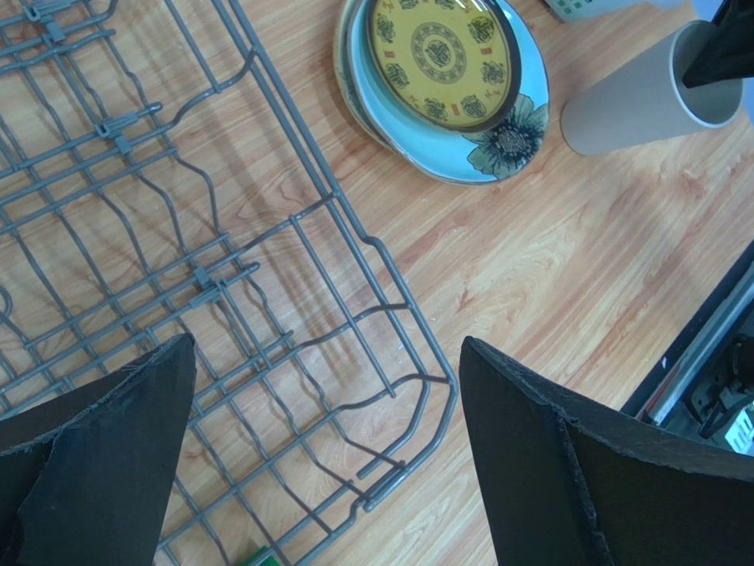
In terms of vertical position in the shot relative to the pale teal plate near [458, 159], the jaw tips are further down.
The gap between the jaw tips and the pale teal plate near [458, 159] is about 12.8 inches.
